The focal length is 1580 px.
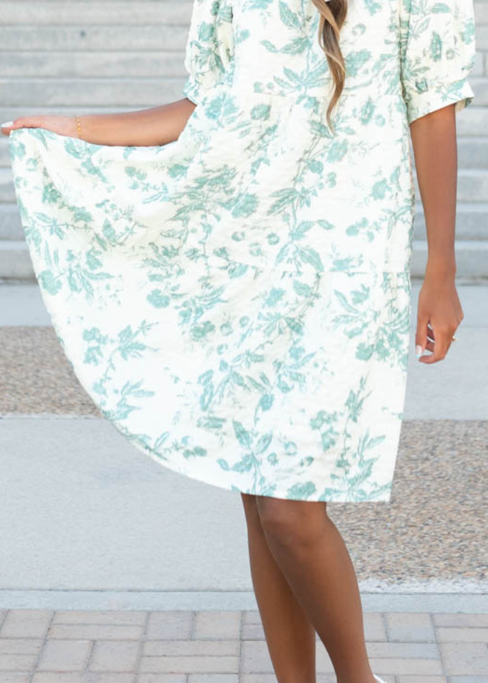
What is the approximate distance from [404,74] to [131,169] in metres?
0.50

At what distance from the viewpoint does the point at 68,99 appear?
920 centimetres

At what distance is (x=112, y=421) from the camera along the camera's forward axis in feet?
8.91

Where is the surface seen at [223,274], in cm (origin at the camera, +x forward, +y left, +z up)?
(262, 3, 11)

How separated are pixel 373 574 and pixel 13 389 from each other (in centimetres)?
219

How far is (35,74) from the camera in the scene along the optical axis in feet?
31.2

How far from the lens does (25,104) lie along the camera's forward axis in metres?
9.17

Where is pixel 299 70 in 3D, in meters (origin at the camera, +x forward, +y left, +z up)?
(2.54, -0.09, 0.44)

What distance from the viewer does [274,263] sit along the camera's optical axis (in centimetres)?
257

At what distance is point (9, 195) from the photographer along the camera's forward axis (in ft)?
27.2

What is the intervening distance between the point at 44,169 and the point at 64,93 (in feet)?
21.6

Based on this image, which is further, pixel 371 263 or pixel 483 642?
pixel 483 642

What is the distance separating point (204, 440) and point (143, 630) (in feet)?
3.31

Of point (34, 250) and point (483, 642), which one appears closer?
point (34, 250)

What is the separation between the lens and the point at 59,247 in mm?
2777

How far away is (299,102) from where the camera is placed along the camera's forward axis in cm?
253

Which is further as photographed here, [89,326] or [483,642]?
[483,642]

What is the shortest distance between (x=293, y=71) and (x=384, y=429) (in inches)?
23.7

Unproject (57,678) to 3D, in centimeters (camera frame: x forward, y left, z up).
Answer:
(326, 38, -68)

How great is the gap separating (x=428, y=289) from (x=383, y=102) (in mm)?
320

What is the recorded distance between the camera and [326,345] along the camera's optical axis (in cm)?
250
